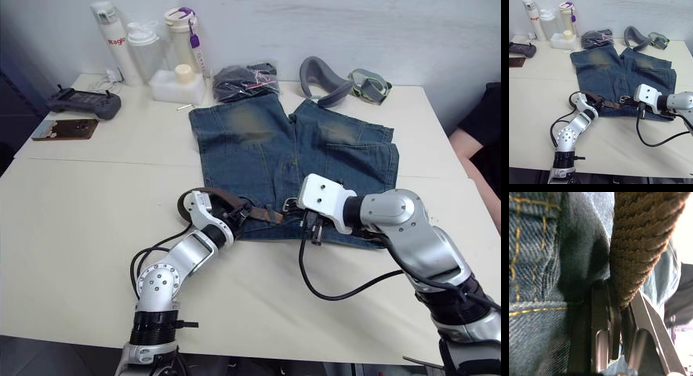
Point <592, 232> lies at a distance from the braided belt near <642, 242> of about 0.04 m.
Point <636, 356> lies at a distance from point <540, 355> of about 0.04 m.
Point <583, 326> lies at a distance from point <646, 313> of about 0.03 m.
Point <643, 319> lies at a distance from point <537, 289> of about 0.04 m.
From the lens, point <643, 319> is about 0.06 m away.
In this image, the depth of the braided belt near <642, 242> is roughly 0.05 m.
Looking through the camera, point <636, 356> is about 0.06 m away.
